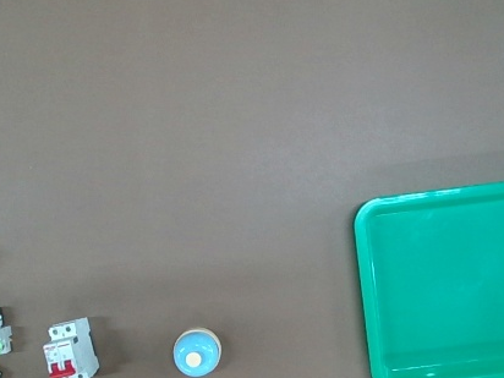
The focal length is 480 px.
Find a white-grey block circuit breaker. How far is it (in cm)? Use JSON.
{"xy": [71, 360], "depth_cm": 58.8}
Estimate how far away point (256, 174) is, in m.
0.642
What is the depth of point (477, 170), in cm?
63.8
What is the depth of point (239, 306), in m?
0.650
